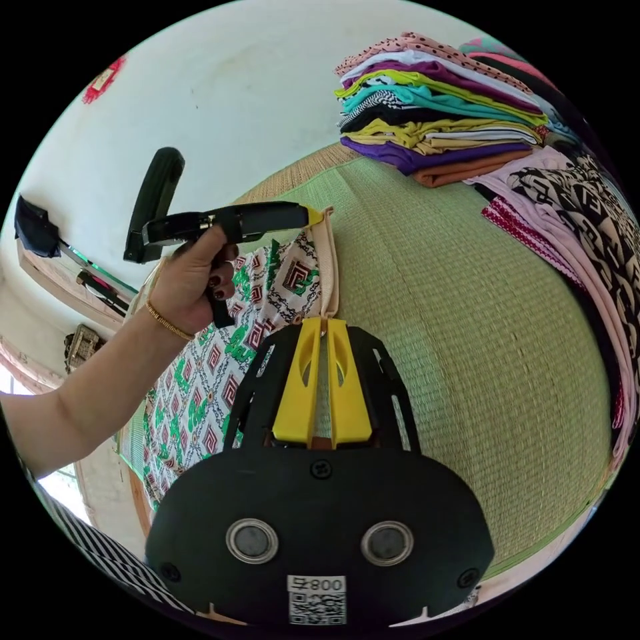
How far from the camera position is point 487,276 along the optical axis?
0.432 ft

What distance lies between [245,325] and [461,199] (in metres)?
0.35

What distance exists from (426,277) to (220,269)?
19.7 centimetres

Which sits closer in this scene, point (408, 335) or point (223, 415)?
point (408, 335)

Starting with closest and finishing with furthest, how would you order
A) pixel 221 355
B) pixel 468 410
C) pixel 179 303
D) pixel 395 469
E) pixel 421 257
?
pixel 395 469 → pixel 468 410 → pixel 179 303 → pixel 421 257 → pixel 221 355

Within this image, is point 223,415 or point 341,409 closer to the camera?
point 341,409

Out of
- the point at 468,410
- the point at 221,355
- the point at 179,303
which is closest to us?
the point at 468,410

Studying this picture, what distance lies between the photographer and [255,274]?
0.29 meters

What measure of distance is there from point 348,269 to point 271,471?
20.2cm

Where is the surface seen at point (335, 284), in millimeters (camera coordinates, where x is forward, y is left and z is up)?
(196, -13, 44)

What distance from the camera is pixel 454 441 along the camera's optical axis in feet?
0.33

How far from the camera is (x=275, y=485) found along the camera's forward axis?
0.04 metres

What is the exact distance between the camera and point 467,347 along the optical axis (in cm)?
12.4

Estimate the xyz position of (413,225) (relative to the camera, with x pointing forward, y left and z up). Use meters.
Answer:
(0.192, -0.110, 0.122)

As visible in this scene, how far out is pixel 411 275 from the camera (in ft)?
0.56

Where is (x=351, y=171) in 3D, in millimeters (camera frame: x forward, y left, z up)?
(308, -59, 319)

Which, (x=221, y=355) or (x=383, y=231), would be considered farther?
(x=221, y=355)

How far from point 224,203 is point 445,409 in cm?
86.4

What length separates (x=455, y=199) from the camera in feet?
0.58

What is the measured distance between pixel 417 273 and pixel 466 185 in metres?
0.19

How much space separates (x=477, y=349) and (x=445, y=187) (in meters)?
0.24

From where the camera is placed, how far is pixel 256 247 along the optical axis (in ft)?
1.11

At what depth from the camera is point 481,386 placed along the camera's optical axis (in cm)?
10.7
